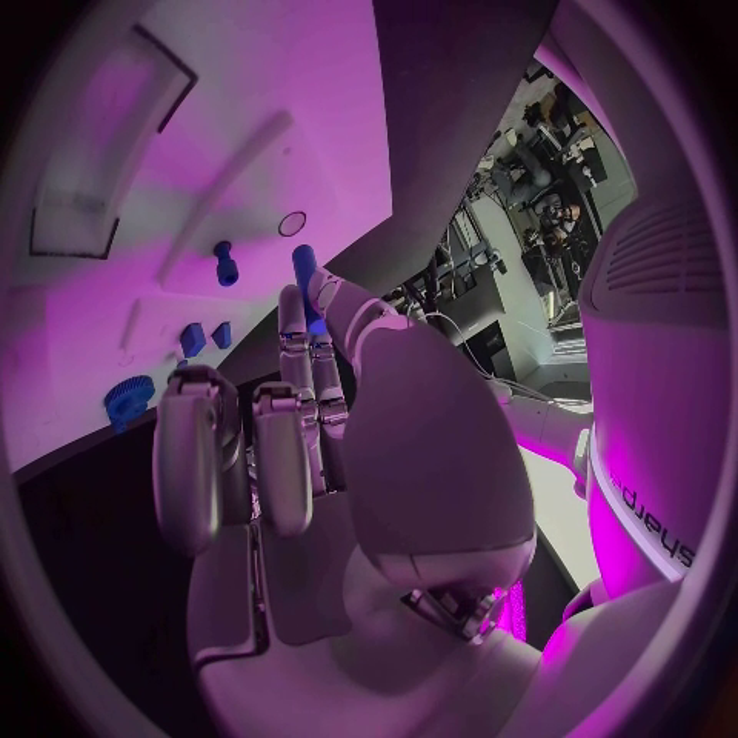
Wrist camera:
<question>what is distance of the spot at 514,188 to the camera
In centimetres, please. Just the number.</question>
<answer>165.7</answer>
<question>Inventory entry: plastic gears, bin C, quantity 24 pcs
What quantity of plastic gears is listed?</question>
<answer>24 pcs</answer>
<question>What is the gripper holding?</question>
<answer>It is holding a rod-shaped part between its fingers.</answer>
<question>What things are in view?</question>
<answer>Robot hand, blue parts, white surface, cluttered room</answer>
<question>Could you check which is nearer to the camera, the spot at 359,202 or the peg seen at 226,263?</question>
<answer>peg seen at 226,263</answer>
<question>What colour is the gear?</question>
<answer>The gear is blue.</answer>
